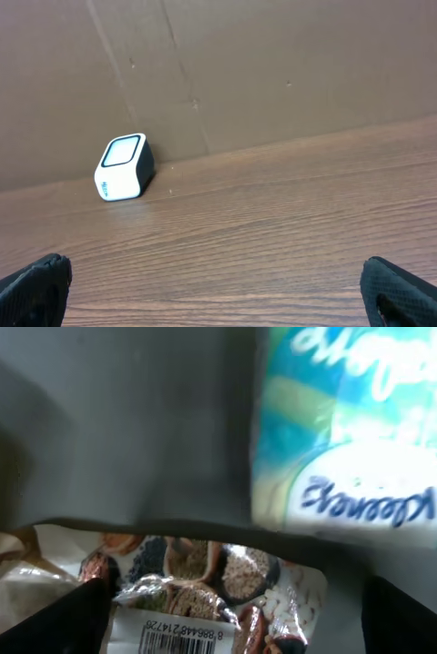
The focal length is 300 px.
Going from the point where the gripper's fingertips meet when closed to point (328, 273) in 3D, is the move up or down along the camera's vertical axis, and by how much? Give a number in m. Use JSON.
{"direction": "down", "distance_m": 0.080}

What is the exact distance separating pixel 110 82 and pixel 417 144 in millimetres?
599

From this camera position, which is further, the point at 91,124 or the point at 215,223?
the point at 91,124

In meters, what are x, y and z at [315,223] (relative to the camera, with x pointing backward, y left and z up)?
(-0.377, -0.124, -0.078)

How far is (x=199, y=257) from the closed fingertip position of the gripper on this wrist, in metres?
0.295

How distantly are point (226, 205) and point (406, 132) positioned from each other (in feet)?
1.175

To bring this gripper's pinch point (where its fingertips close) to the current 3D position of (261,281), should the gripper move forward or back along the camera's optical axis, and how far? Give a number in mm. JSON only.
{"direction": "forward", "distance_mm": 222}

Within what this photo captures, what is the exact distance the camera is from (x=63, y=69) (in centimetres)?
63.8

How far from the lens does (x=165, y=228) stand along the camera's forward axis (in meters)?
0.454

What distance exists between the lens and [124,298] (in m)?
0.346

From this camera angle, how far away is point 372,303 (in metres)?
0.090

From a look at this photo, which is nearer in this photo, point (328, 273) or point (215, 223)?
point (328, 273)

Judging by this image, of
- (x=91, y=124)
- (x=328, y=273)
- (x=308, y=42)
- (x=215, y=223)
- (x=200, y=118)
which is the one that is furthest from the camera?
(x=91, y=124)

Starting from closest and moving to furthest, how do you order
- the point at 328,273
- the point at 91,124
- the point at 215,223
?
the point at 328,273 → the point at 215,223 → the point at 91,124

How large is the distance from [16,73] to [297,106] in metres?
0.623

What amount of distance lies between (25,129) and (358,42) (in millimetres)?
770

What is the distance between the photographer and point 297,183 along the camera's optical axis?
47.2cm

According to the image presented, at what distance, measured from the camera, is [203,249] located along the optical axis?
388mm

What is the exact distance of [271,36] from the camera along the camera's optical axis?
1.777ft

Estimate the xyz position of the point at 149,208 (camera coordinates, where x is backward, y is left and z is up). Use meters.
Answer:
(-0.522, 0.121, -0.079)

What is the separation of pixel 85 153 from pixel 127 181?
9.69 inches

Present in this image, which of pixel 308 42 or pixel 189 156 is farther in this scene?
pixel 189 156

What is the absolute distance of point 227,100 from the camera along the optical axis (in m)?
0.613

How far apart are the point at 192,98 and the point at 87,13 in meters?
0.260

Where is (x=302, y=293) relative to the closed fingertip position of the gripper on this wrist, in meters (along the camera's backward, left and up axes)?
(-0.197, -0.083, -0.095)

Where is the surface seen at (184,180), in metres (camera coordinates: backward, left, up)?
(-0.585, 0.067, -0.033)

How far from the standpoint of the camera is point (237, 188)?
50.8cm
